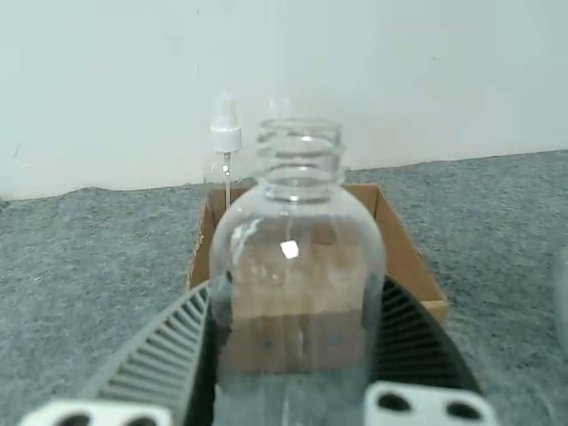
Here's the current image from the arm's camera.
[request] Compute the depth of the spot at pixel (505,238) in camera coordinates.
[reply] Roughly 43.6 cm
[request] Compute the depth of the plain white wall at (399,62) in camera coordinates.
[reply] Roughly 55.4 cm
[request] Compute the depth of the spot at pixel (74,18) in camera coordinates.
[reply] Roughly 46.0 cm
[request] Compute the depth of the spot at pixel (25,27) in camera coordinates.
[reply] Roughly 45.6 cm
